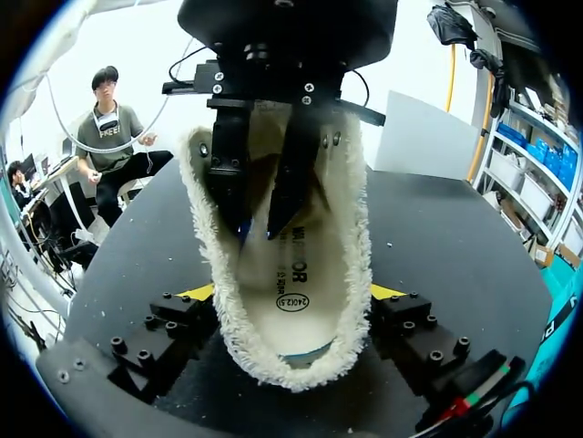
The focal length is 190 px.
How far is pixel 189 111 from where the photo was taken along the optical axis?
114.4cm

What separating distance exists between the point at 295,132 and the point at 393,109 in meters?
0.230

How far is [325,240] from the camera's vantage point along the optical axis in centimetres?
12.7

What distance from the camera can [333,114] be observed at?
0.335ft

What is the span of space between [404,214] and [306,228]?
143 millimetres

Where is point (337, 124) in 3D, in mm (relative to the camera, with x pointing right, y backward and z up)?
(27, -106, 57)

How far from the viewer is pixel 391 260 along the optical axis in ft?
0.491

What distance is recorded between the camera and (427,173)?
313 millimetres

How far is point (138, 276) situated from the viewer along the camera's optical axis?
0.383ft

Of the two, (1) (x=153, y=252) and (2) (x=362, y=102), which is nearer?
(1) (x=153, y=252)

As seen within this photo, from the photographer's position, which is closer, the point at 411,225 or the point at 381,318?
the point at 381,318

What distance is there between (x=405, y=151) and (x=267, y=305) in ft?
1.064

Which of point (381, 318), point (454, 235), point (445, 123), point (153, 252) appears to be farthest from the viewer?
point (445, 123)

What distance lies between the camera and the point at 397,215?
20.1 centimetres

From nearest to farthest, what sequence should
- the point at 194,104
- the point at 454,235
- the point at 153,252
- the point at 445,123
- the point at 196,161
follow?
the point at 196,161
the point at 153,252
the point at 454,235
the point at 445,123
the point at 194,104

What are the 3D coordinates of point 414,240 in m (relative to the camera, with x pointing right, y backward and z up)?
(0.125, -0.170, -0.024)

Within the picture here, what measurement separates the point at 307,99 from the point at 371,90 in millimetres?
263

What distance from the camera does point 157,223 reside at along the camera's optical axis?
17.2 centimetres

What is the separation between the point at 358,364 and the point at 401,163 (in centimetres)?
32.0

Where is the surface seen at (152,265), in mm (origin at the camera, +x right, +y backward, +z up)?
(-121, -128, -42)

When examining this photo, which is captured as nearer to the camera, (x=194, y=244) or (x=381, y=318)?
(x=381, y=318)

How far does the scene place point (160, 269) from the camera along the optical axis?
0.417 ft

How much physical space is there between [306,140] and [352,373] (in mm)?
142
